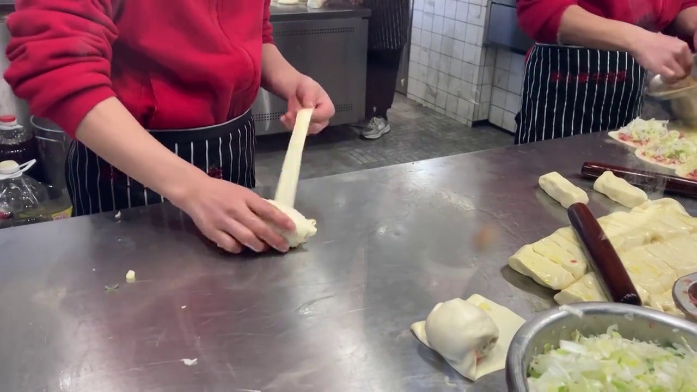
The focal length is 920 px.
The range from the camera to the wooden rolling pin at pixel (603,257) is 140 cm.
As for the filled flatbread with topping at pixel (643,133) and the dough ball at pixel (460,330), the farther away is the filled flatbread with topping.
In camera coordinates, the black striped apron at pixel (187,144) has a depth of 160 cm.
